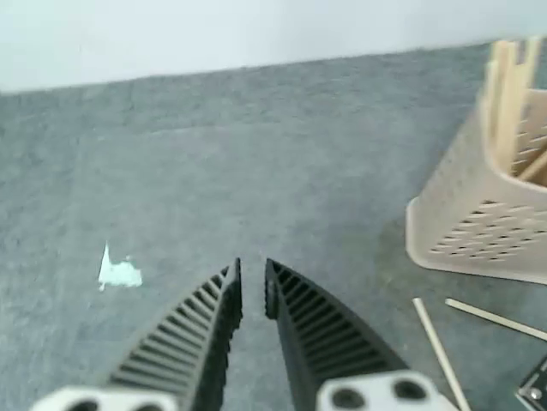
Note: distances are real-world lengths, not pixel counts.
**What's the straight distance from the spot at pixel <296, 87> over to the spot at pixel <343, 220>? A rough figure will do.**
177 mm.

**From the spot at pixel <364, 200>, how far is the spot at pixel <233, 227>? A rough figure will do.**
134 mm.

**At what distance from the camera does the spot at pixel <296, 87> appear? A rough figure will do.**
458 mm.

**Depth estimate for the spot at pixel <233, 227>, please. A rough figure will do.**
377 mm.

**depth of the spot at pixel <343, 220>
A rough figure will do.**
379 mm.

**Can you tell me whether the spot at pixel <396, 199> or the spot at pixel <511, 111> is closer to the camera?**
The spot at pixel <511, 111>.

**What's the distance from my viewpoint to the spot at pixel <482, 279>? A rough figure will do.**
351 mm.

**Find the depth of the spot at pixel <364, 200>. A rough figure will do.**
388 mm.

